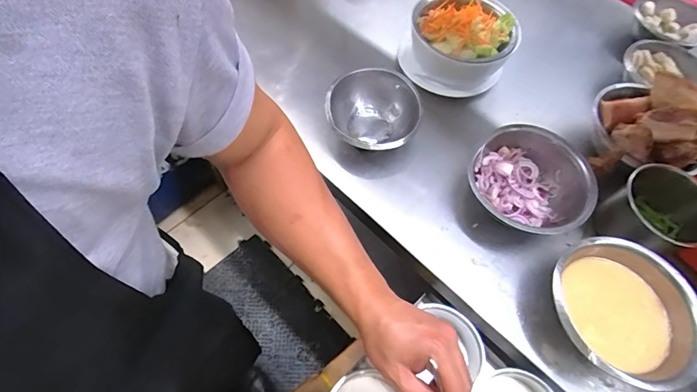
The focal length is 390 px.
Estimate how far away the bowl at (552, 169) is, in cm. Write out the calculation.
Endpoints: (468, 179), (596, 179)
True size ≈ 18.9 cm
Apparent size = 596 - 468 = 128 px
Distance from the camera = focal length * true size / apparent size = 390 * 18.9 / 128 = 57.6 cm
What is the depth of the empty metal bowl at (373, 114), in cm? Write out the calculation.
Endpoints: (325, 109), (421, 109)
True size ≈ 15.5 cm
Apparent size = 421 - 325 = 96 px
Distance from the camera = focal length * true size / apparent size = 390 * 15.5 / 96 = 63.0 cm
